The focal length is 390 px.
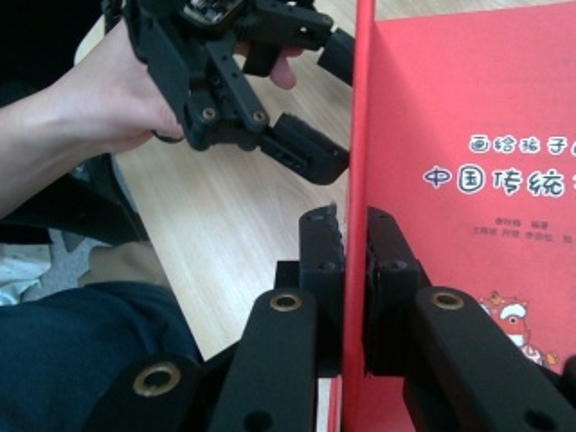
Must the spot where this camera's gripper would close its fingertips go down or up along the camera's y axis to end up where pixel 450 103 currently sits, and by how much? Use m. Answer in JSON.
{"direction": "up", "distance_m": 0.059}

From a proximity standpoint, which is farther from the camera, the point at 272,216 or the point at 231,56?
the point at 272,216

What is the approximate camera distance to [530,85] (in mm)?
165

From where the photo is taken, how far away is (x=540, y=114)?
0.532 feet

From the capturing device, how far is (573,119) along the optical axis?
0.513 ft

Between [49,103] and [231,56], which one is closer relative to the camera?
[231,56]

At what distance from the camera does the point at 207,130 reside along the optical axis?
169 mm

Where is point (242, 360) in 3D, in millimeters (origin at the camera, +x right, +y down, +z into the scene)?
(-7, 21, 58)

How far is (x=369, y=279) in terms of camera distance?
0.080 metres

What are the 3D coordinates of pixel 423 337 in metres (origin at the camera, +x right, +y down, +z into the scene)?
(0.024, 0.021, 0.067)

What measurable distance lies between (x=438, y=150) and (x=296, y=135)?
0.221 feet

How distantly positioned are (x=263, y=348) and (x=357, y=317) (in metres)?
0.021

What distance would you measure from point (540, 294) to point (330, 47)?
0.546ft

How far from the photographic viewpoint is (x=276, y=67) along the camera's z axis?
23.3 centimetres

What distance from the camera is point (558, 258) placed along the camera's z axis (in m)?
0.156

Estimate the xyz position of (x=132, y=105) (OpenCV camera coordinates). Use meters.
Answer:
(-0.085, -0.061, 0.220)

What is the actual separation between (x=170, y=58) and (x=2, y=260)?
160.0 cm

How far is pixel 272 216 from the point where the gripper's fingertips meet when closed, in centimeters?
18.4

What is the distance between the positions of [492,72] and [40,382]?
1.185 feet

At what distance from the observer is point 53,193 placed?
472 millimetres

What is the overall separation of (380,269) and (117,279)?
1.279 feet

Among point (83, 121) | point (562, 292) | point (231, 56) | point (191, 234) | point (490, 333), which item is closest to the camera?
point (490, 333)

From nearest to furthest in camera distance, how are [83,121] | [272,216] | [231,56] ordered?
1. [231,56]
2. [83,121]
3. [272,216]

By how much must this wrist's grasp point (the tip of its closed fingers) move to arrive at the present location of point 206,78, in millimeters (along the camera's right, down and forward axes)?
(-51, -67, 62)

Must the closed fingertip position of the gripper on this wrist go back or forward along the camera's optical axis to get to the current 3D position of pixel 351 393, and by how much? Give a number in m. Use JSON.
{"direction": "back", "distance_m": 0.040}

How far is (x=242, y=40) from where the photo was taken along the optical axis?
8.22 inches
